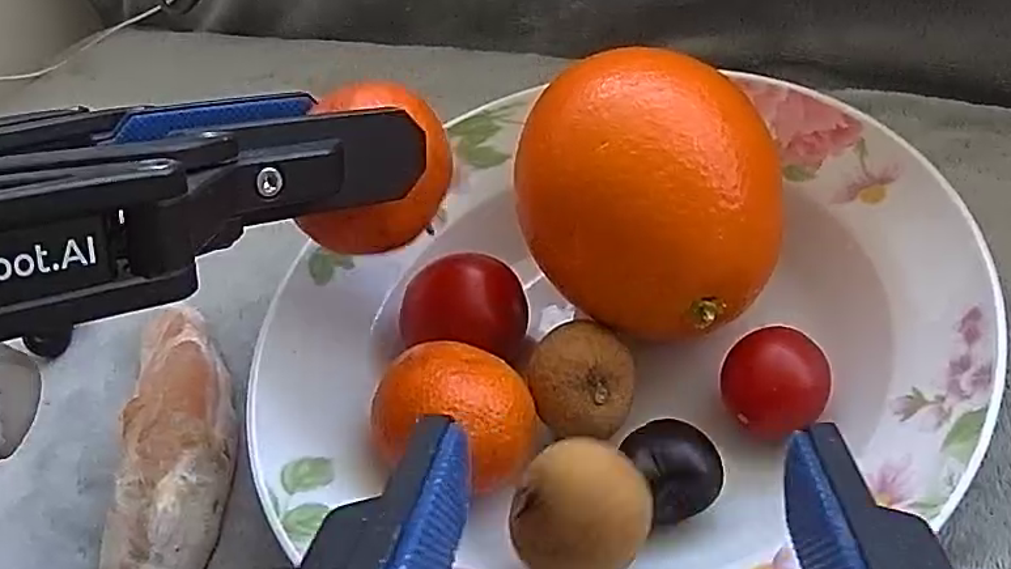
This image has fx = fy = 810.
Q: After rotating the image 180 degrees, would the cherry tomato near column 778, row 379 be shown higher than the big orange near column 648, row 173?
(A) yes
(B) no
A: A
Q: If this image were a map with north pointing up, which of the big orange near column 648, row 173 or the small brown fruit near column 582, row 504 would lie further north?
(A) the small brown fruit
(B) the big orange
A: B
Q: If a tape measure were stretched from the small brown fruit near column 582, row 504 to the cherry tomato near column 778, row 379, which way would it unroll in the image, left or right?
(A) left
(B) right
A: B
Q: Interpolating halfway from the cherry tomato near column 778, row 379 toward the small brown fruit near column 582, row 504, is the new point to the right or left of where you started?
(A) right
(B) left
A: B
